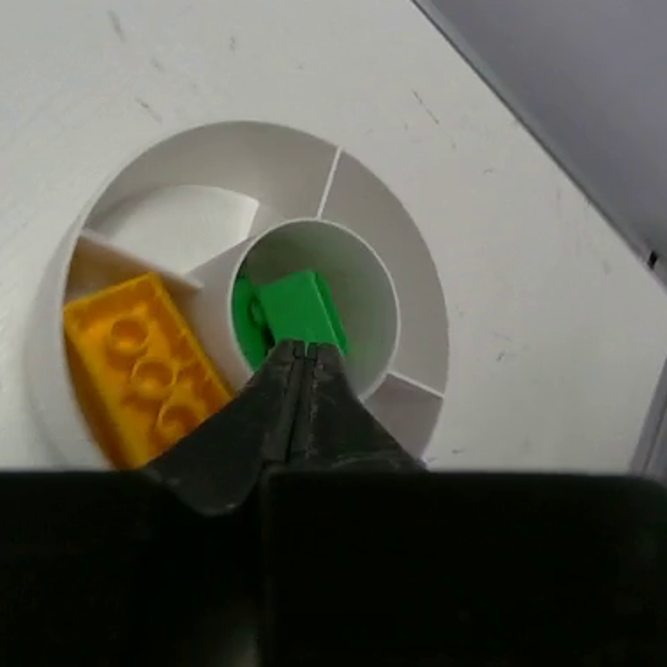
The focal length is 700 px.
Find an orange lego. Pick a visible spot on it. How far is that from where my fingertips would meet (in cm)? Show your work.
Where the fingertips would meet: at (307, 356), depth ≈ 14.9 cm
Orange lego: at (147, 385), depth ≈ 20.5 cm
Ahead = object depth − fingertip depth = 20.5 − 14.9 = 5.6 cm
Right of the fingertips ≈ -5.0 cm
Down from the fingertips ≈ 1.5 cm
Distance = √(ahead² + right² + down²) = √(5.6² + (-5.0)² + 1.5²) = 7.7 cm
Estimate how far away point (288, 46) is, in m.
0.379
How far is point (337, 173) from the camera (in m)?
0.266
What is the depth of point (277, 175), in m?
0.276
